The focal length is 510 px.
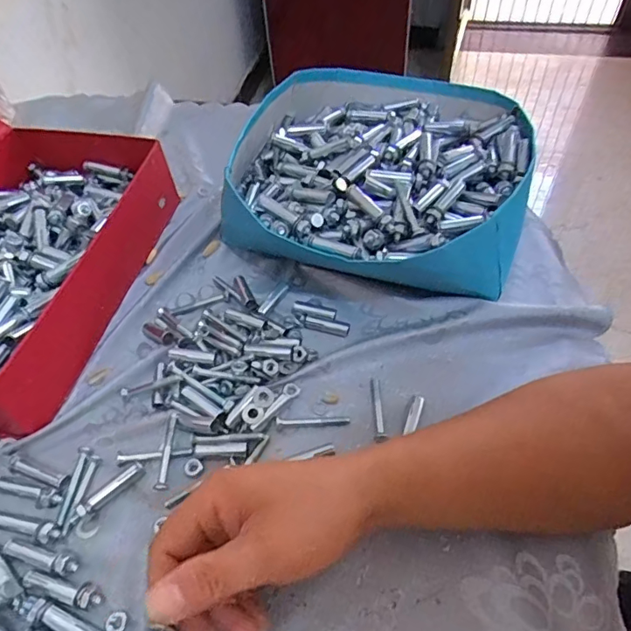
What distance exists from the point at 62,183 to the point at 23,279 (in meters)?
0.14

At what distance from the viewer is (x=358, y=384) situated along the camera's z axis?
42.1 centimetres

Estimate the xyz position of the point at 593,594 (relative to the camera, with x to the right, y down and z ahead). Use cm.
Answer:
(17.6, 17.7, 32.1)

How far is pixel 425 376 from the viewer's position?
0.42 metres

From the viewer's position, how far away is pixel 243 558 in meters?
0.26

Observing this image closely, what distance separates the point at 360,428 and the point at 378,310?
118 mm

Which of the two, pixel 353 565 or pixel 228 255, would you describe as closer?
pixel 353 565

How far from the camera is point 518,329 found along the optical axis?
0.44m

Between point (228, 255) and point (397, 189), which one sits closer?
point (397, 189)

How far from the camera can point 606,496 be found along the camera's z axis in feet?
1.03

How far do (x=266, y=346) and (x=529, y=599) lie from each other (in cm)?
25.7

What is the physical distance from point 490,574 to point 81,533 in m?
0.28

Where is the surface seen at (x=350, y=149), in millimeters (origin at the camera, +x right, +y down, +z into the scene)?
(33, -156, 478)

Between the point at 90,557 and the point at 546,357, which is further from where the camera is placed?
the point at 546,357

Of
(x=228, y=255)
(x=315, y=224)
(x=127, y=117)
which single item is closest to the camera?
(x=315, y=224)

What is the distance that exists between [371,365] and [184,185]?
1.055ft

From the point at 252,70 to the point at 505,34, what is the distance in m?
1.24

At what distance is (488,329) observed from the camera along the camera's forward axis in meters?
0.43

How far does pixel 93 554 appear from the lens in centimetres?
34.5

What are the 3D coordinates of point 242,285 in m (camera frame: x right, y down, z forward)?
(-0.068, -0.028, 0.471)

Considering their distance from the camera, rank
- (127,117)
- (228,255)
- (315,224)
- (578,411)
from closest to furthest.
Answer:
(578,411), (315,224), (228,255), (127,117)

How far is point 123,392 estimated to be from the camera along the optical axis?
41.2cm

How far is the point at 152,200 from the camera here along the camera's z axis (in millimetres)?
511
